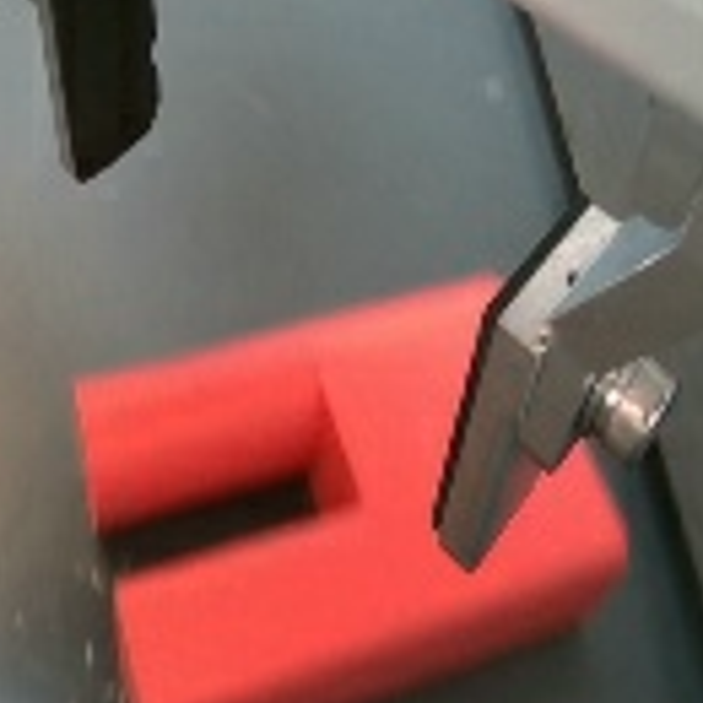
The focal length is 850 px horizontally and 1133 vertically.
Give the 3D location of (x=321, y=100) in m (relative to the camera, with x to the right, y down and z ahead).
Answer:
(-0.010, -0.056, 0.261)

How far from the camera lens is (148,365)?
0.201m

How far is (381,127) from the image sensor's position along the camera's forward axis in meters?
0.260

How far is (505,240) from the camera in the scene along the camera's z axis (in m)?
0.245

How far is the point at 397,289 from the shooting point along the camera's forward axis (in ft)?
0.751

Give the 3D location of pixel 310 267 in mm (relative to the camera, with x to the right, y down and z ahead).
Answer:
(-11, -16, 227)

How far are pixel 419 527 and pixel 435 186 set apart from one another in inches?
4.11

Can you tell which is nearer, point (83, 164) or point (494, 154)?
point (83, 164)

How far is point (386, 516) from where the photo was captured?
0.545 ft

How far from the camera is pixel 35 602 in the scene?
16.6 centimetres

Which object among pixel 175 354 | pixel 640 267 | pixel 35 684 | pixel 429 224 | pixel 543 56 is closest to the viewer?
pixel 640 267

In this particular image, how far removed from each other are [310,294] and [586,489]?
0.261 feet

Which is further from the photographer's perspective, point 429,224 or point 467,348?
point 429,224

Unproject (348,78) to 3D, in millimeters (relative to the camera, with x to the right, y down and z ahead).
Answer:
(-2, -62, 268)

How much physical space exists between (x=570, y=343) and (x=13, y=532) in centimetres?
12.0

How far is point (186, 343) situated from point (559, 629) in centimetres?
10.0

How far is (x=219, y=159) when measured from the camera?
0.789 ft

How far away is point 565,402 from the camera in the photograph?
117mm

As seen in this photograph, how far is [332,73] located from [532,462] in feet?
0.533

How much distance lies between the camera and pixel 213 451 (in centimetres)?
17.2

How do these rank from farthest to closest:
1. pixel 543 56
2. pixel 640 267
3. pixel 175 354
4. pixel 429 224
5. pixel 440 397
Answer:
pixel 543 56 → pixel 429 224 → pixel 175 354 → pixel 440 397 → pixel 640 267

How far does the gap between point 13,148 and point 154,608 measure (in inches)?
4.98
